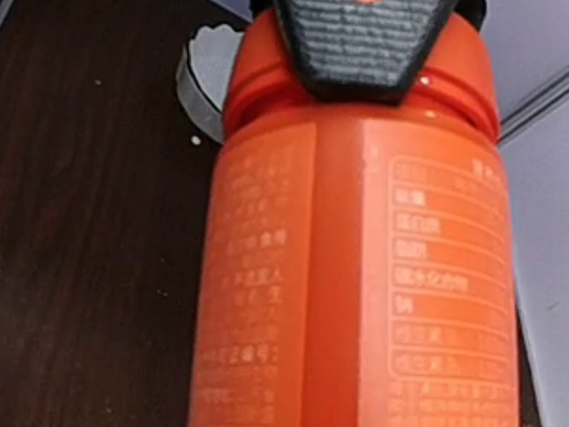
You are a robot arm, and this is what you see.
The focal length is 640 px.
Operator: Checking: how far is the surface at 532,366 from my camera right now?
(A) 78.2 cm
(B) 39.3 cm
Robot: A
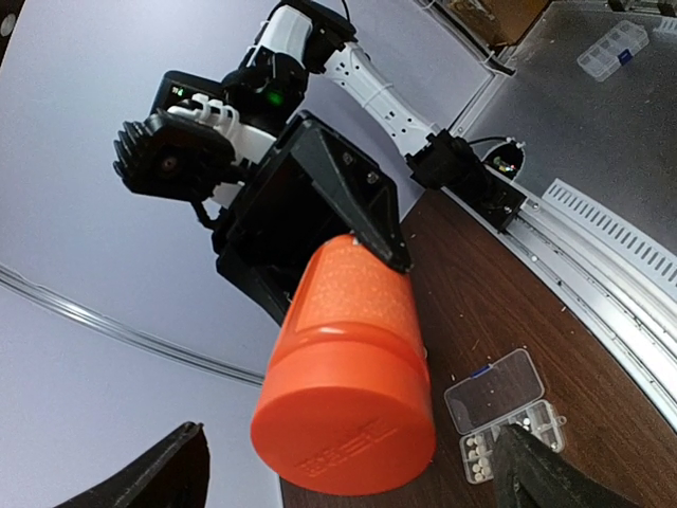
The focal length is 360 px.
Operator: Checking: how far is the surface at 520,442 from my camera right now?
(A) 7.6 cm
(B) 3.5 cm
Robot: A
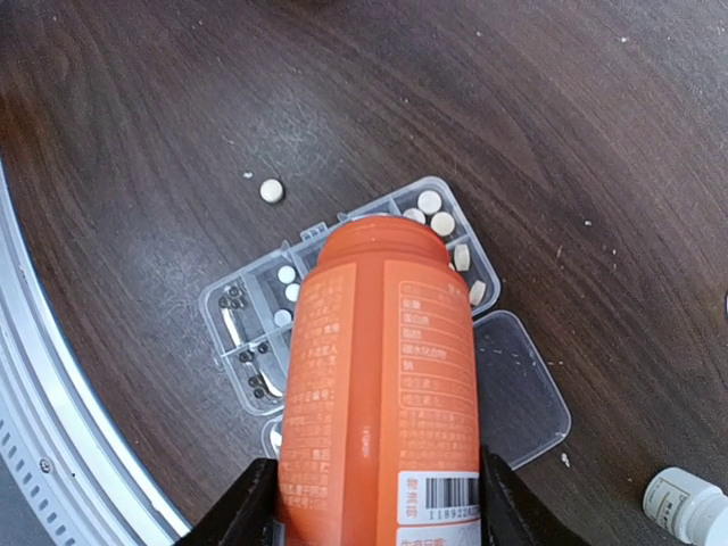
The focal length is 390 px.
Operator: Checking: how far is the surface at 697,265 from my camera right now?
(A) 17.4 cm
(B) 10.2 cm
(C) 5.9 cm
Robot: A
